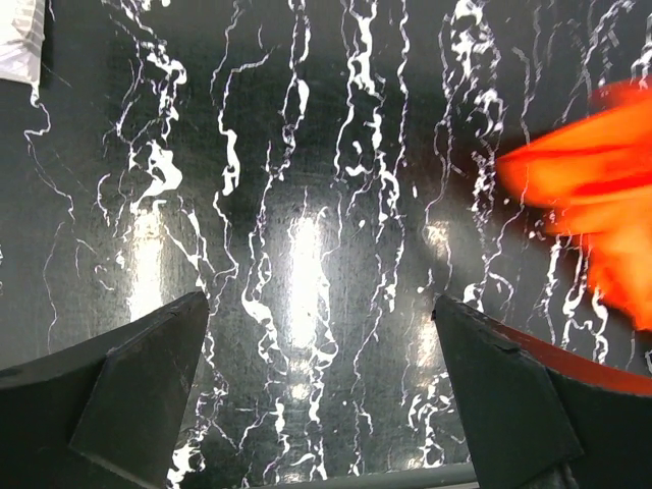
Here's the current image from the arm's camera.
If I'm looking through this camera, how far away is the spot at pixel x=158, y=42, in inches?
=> The spot at pixel x=158, y=42 has a depth from the camera of 12 inches.
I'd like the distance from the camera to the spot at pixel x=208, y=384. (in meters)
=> The spot at pixel x=208, y=384 lies at roughly 0.35 meters from the camera.
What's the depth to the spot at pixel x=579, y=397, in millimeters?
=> The range from the camera to the spot at pixel x=579, y=397 is 65 millimeters.
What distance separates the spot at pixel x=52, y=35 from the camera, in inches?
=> Measured from the camera, the spot at pixel x=52, y=35 is 11 inches away.
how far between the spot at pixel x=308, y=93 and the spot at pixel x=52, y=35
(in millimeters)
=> The 3D distance between the spot at pixel x=308, y=93 and the spot at pixel x=52, y=35 comes to 191 millimeters.
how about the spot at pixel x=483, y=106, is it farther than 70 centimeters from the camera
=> no
